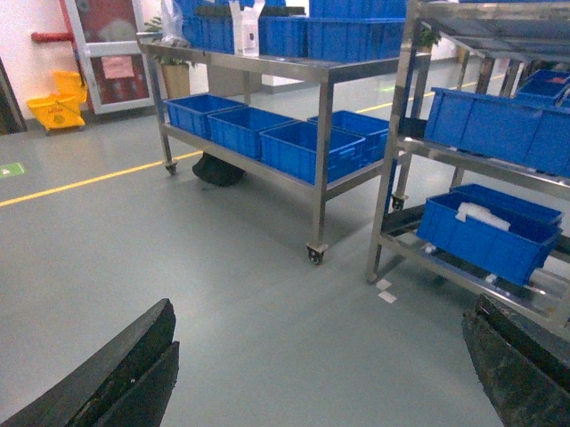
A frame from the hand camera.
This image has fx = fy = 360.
Prompt: How far away from the viewer does the shelf at (394, 151) sit? No need to be exact. Use a full sentence.
Response: Relative to the camera, the shelf at (394, 151) sits at a depth of 1.3 m.

Prompt: Okay, how far behind the spot at pixel (553, 17) does the spot at pixel (405, 130) sit? No need to be exact. Use a full sentence.
Response: From the viewpoint, the spot at pixel (405, 130) is farther than the spot at pixel (553, 17) by approximately 0.5 m.

Prompt: Find the distance between the spot at pixel (519, 145) and the camera. No need to be exact. Use a full sentence.
Response: The spot at pixel (519, 145) sits 1.0 m from the camera.

Prompt: Estimate how far from the lens the spot at pixel (468, 223) is. No need to be exact. Use a full sentence.
Response: The depth of the spot at pixel (468, 223) is 1.3 m.

